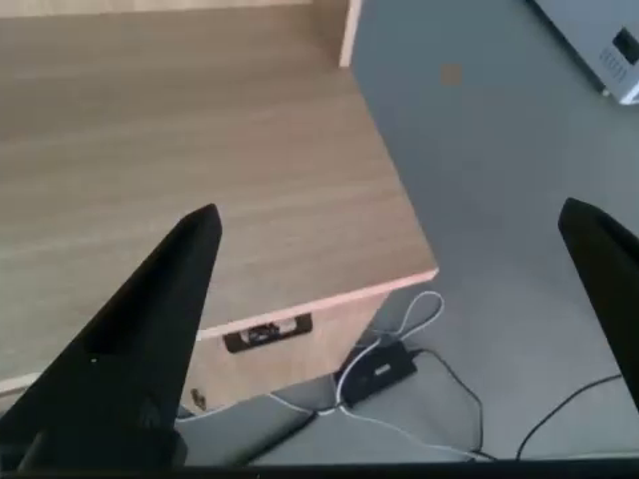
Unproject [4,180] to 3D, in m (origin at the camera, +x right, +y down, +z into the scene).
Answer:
(-0.331, -0.063, 0.484)

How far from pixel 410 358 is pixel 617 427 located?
0.61 m

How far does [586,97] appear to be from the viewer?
1637 millimetres

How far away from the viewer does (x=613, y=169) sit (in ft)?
4.93

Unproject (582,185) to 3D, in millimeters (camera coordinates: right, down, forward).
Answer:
(923, -190, 1460)

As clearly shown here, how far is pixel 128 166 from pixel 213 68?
18.0 cm

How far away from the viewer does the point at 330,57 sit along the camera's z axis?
625 mm

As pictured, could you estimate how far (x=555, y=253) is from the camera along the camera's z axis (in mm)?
1338

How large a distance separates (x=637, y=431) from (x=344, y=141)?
1222mm

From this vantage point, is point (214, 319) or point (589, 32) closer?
point (214, 319)

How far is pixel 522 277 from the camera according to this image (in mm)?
1294

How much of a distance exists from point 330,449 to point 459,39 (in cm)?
154.3

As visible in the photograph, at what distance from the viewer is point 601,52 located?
167.3 centimetres

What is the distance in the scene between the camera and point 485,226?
135.4 cm

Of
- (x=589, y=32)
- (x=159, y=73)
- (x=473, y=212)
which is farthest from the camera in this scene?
(x=589, y=32)

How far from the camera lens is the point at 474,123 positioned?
59.95 inches

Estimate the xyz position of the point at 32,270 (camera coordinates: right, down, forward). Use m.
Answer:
(-0.280, 0.031, 0.447)

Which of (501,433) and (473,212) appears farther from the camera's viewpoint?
(473,212)

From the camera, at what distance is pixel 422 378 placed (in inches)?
45.34

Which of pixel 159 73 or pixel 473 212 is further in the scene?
pixel 473 212

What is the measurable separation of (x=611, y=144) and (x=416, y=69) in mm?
790

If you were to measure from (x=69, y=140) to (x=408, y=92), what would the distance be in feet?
4.15

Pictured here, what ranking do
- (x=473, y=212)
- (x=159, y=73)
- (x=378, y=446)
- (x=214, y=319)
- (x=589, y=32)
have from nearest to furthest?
(x=214, y=319), (x=159, y=73), (x=378, y=446), (x=473, y=212), (x=589, y=32)
